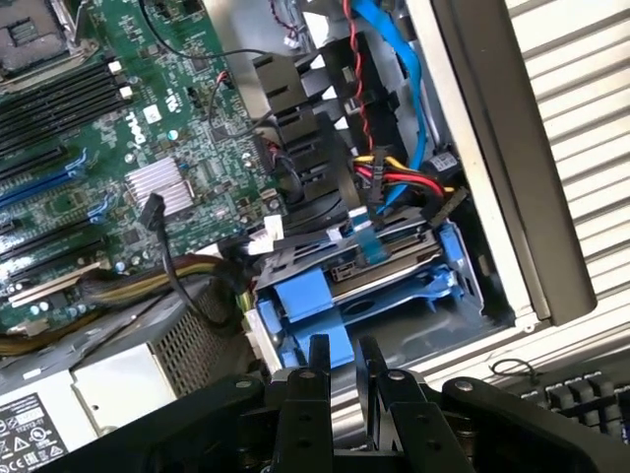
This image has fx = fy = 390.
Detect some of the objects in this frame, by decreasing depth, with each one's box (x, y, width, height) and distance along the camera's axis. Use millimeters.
- black power cable: [489, 359, 54, 26]; 380 mm
- black keyboard: [499, 349, 131, 95]; 362 mm
- black power cable: [271, 150, 33, 55]; 340 mm
- green motherboard: [0, 0, 283, 331]; 336 mm
- silver heat sink: [126, 158, 68, 58]; 328 mm
- black power cable: [208, 83, 65, 56]; 306 mm
- black power cable: [140, 193, 94, 140]; 275 mm

